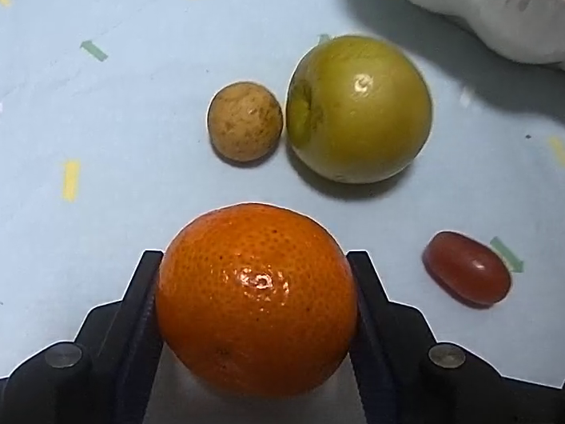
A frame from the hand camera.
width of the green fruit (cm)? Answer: 4.5 cm.
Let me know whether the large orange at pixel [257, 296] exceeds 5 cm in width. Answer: No.
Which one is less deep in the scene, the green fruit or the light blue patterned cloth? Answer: The green fruit.
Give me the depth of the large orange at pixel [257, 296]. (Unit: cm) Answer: 8.6 cm.
